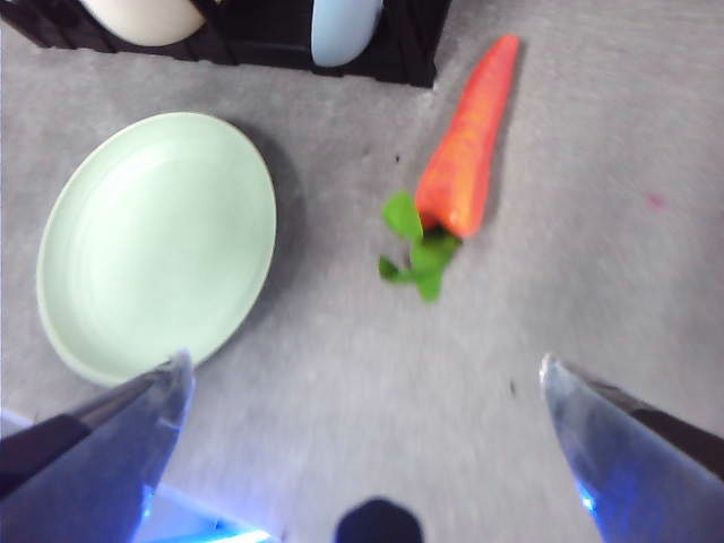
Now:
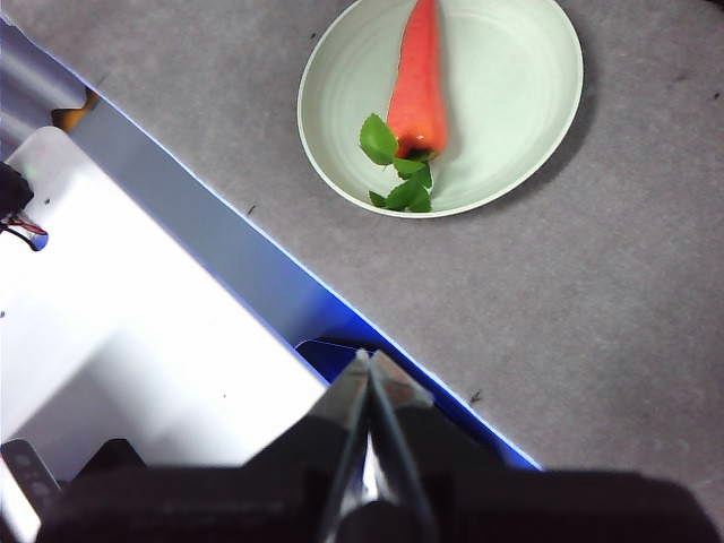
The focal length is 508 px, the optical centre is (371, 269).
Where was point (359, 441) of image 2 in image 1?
on the gripper
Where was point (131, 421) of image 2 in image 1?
out of view
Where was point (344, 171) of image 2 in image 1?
[106, 347]
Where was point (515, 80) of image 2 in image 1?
[233, 204]
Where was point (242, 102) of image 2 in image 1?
[4, 309]
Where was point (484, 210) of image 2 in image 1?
[243, 337]
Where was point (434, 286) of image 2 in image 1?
[221, 430]
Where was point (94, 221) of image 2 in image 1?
out of view
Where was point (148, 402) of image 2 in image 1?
out of view
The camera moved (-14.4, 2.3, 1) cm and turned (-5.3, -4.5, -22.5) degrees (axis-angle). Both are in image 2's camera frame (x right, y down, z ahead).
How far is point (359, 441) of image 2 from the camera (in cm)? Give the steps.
In image 1: it moves with the camera, so can't triangulate
Estimated depth ≈ 10.5 cm
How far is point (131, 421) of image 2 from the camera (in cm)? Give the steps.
In image 1: out of view, so can't triangulate
Estimated depth ≈ 39.1 cm
